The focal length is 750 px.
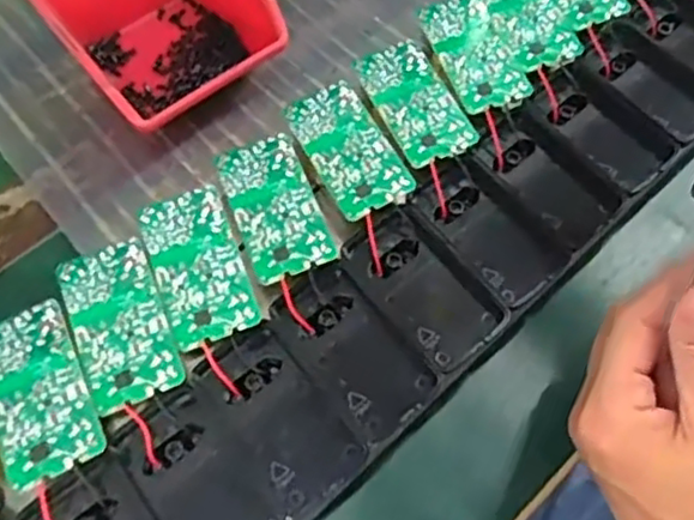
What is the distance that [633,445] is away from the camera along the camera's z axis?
0.296 meters

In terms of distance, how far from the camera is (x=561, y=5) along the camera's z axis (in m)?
0.423

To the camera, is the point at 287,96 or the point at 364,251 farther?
the point at 287,96

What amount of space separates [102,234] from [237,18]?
6.38 inches

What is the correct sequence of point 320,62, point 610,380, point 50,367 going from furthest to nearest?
point 320,62, point 50,367, point 610,380

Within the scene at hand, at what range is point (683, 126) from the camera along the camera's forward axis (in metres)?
0.407

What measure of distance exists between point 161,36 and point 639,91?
0.309 meters

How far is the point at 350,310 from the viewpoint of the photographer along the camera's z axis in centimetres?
37.6

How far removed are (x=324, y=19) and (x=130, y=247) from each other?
9.21 inches

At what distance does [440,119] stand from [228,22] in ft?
0.606

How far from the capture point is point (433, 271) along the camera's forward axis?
38.2 cm

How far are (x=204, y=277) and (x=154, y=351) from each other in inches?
1.59

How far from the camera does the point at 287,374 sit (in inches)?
14.33

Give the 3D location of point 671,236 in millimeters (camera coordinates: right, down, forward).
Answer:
(194, -14, 444)

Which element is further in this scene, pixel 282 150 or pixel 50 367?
pixel 282 150

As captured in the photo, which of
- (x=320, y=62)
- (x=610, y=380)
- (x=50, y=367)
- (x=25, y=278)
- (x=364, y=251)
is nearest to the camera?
(x=610, y=380)

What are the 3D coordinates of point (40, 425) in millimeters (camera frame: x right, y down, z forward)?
(-130, 69, 334)

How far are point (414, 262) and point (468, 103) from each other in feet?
0.308

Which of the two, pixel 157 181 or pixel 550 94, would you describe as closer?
pixel 550 94

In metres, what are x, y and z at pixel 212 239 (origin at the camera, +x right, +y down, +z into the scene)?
(-0.065, -0.011, 0.368)

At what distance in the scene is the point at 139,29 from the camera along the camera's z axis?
0.502 metres

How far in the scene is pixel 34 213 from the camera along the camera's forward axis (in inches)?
18.09

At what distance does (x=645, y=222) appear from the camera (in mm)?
448
